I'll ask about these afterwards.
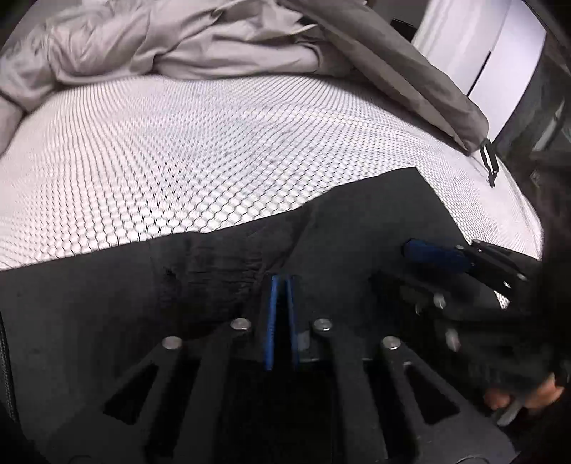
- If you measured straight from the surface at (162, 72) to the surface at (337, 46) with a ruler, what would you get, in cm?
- 37.5 centimetres.
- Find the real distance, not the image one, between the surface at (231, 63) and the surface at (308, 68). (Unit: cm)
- 17.1 centimetres.
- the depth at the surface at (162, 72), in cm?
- 31.4 centimetres.
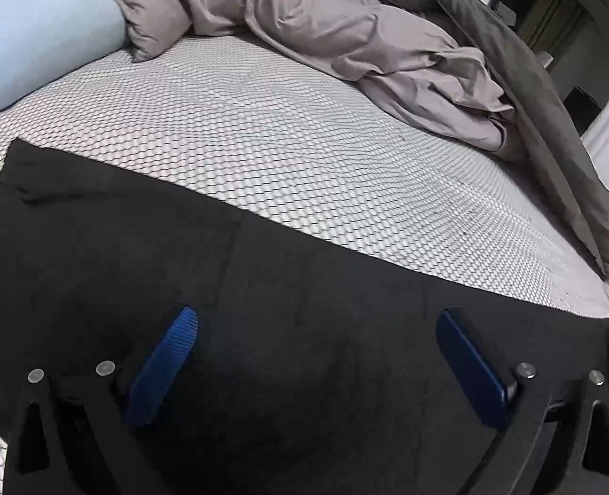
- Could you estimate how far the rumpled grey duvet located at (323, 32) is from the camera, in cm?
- 45.0 centimetres.
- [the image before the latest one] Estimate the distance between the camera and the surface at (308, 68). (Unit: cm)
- 39.2 centimetres.
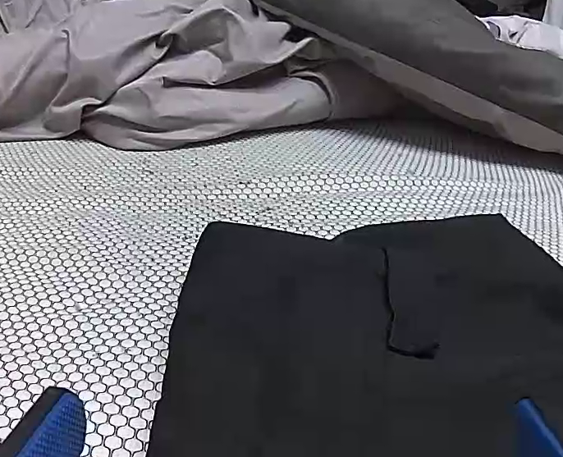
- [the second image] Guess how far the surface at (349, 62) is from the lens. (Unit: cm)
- 47.0 centimetres.
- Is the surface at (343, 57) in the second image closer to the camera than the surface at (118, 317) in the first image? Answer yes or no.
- No.
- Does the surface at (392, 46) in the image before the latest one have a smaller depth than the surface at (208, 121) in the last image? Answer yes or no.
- Yes.
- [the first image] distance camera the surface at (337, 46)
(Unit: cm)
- 34.7 centimetres.
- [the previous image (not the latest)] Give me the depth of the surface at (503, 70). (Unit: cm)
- 44.6 centimetres.
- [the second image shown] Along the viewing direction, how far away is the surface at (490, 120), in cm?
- 49.1 centimetres.
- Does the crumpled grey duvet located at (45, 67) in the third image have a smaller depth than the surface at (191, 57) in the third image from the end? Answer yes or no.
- No.
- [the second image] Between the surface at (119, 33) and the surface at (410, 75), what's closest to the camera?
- The surface at (119, 33).
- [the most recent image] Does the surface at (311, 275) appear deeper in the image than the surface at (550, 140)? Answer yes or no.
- No.
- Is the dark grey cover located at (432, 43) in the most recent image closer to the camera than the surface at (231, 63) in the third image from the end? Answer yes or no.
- No.
